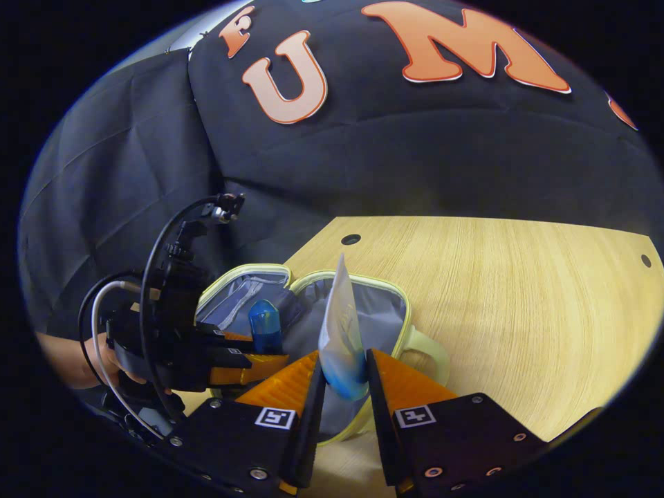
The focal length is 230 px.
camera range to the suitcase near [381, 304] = 0.324 m
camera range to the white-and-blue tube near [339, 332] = 0.111 m
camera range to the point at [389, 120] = 0.380 m
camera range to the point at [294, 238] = 0.804 m
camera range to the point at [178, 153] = 0.589 m
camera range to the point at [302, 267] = 0.555 m
